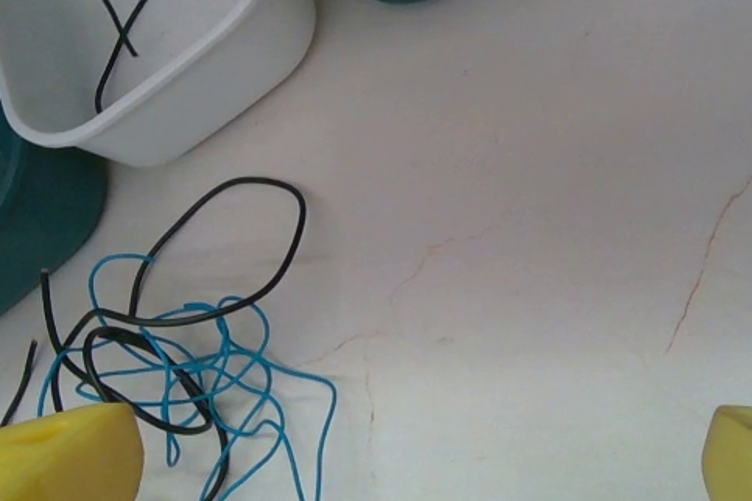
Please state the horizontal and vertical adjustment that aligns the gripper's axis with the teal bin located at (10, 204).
19.6cm left, 5.1cm down

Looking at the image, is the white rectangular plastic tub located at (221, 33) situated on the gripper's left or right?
left

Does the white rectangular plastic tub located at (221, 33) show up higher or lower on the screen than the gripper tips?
higher

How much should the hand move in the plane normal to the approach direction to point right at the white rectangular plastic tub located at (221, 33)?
8.6cm left, 2.6cm up

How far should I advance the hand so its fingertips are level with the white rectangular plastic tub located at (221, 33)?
~19.9cm

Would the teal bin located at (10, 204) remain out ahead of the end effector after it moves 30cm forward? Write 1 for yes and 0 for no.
0

